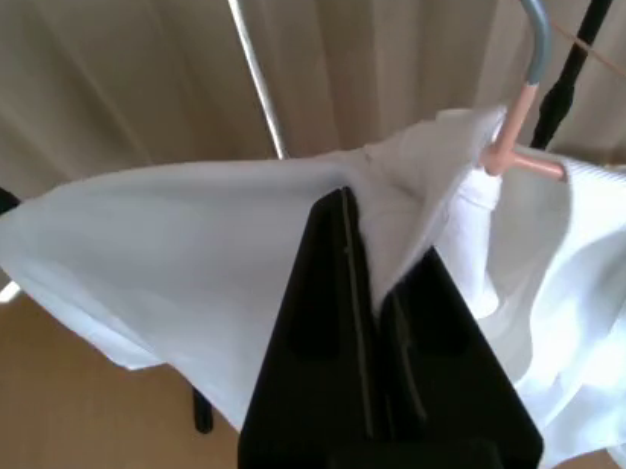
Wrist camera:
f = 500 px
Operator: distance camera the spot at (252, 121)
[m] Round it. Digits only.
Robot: 0.95
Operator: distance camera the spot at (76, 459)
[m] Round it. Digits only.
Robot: 1.29
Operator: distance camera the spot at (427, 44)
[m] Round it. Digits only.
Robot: 0.87
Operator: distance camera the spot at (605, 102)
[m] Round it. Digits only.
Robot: 1.09
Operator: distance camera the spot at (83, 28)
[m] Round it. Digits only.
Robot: 0.72
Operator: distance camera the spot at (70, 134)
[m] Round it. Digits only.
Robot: 0.92
